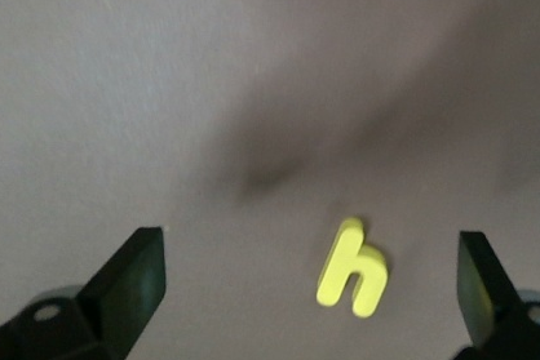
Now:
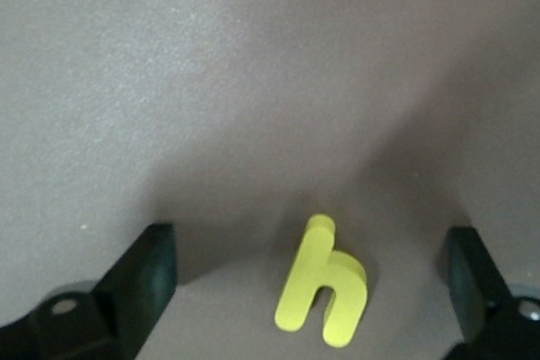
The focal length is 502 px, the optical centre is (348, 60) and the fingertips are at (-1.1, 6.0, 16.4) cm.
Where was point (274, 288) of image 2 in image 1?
[314, 273]
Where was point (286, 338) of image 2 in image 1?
[324, 311]
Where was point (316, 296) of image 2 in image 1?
[348, 280]
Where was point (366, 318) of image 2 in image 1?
[385, 295]
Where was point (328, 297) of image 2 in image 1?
[356, 280]
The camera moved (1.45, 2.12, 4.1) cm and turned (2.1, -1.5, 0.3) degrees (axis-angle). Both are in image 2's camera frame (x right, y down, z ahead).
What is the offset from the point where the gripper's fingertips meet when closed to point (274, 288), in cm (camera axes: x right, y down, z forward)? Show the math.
Same point in image 1: (314, 273)
Lens distortion: small
With the camera's turn undone = (314, 273) rotated by (-2.1, 1.5, -0.3) degrees = (328, 295)
Parallax in x = 328 - 274 = 54 px
Pixels from centre = 328 - 348 = -20 px
Depth = (focal length * move right - pixels from centre * move ahead) / parallax = (502 * 1.45 - (-20) * 4.1) / 54 = (727.9 - (-82)) / 54 = 809.9 / 54 = 15.0 cm
Right of the camera = (x - centre x) * depth / focal length = (274 - 348) * 15.0 / 502 = -2.2 cm
Down from the camera = (y - centre y) * depth / focal length = (288 - 60) * 15.0 / 502 = 6.8 cm
From the fingertips = (right, down, depth) - fingertips = (-2.2, 6.8, 15.0) - (-1.1, 6.0, 16.4) = (-1.1, 0.8, -1.4) cm
Between the fingers? yes
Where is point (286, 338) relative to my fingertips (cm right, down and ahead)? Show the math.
Same point in image 1: (324, 311)
Lens distortion: small
With the camera's turn undone = (324, 311) rotated by (-2.1, 1.5, -0.3) degrees = (338, 334)
Parallax in x = 338 - 286 = 52 px
Pixels from centre = 338 - 348 = -10 px
Depth = (focal length * move right - pixels from centre * move ahead) / parallax = (502 * 1.45 - (-10) * 4.1) / 52 = (727.9 - (-41)) / 52 = 768.9 / 52 = 14.8 cm
Right of the camera = (x - centre x) * depth / focal length = (286 - 348) * 14.8 / 502 = -1.8 cm
Down from the camera = (y - centre y) * depth / focal length = (338 - 60) * 14.8 / 502 = 8.2 cm
From the fingertips = (right, down, depth) - fingertips = (-1.8, 8.2, 14.8) - (-1.1, 6.0, 16.4) = (-0.7, 2.2, -1.6) cm
Between the fingers? no
